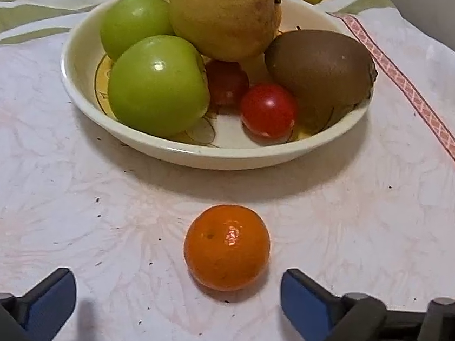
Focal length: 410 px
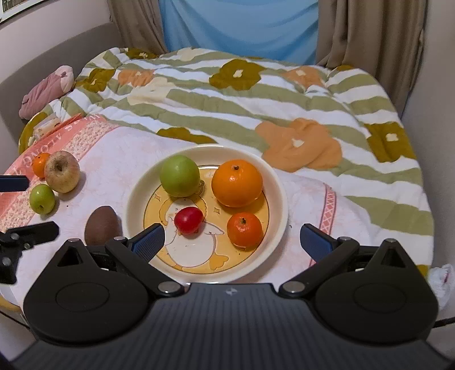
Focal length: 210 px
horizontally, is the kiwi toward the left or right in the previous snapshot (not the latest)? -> right
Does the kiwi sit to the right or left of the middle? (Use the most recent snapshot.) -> left
